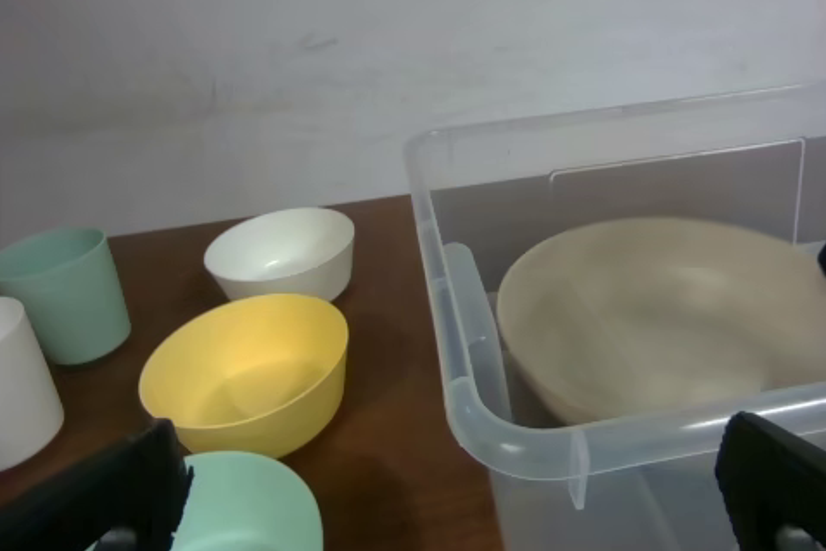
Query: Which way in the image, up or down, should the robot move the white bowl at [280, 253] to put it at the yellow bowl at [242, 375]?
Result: down
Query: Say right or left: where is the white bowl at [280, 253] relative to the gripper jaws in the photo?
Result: left
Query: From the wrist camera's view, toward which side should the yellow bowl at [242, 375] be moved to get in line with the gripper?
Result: right
